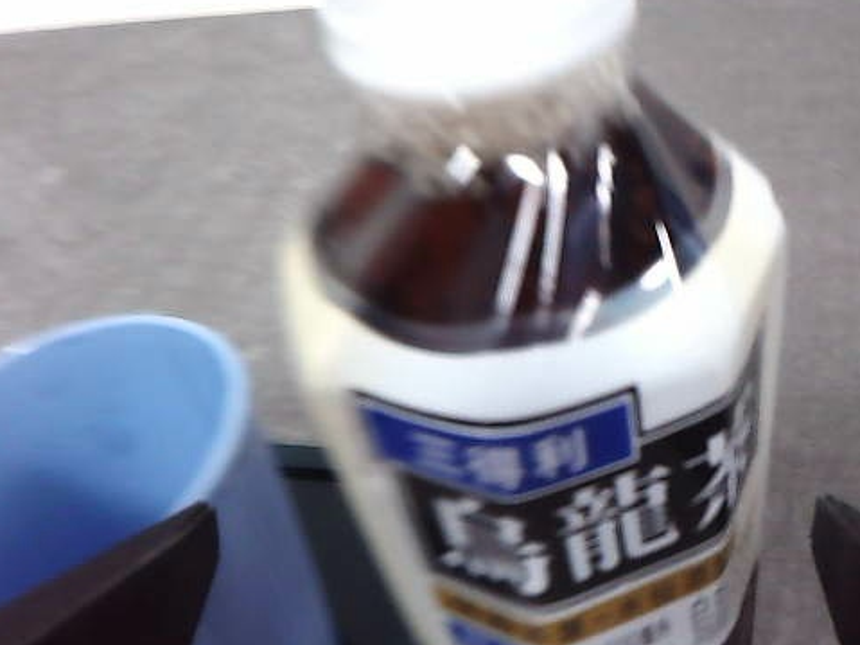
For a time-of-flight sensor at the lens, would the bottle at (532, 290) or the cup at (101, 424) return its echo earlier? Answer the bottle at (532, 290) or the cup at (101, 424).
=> The bottle
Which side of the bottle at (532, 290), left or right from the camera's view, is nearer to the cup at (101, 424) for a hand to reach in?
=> Left
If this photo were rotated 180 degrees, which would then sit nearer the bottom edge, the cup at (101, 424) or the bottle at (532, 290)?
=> The bottle
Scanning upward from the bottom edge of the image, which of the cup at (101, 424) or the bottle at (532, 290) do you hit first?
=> The cup
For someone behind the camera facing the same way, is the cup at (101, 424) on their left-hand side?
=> Yes
